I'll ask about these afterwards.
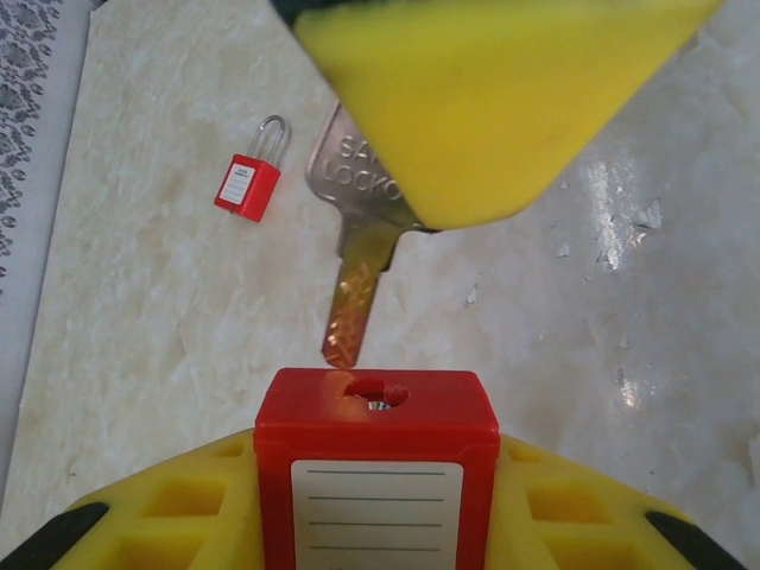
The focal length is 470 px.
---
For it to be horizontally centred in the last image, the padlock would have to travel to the right.
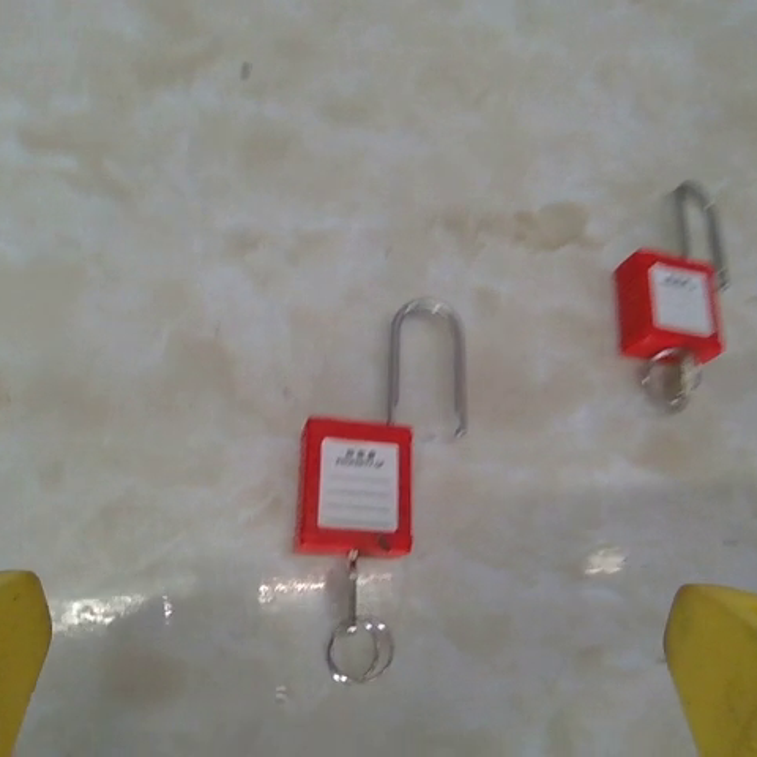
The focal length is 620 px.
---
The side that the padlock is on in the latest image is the right.
